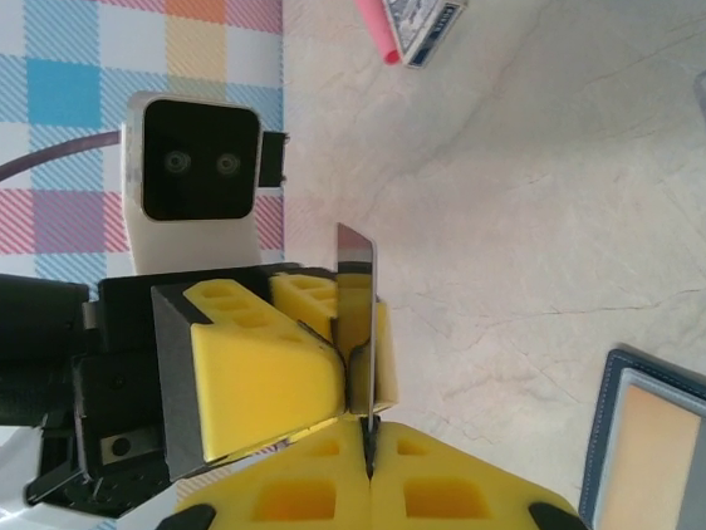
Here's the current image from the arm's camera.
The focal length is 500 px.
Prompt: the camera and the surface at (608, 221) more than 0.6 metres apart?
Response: No

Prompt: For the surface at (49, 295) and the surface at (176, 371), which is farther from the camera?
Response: The surface at (49, 295)

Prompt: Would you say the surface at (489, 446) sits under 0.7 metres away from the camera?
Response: Yes

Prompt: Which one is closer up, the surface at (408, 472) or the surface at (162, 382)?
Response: The surface at (408, 472)

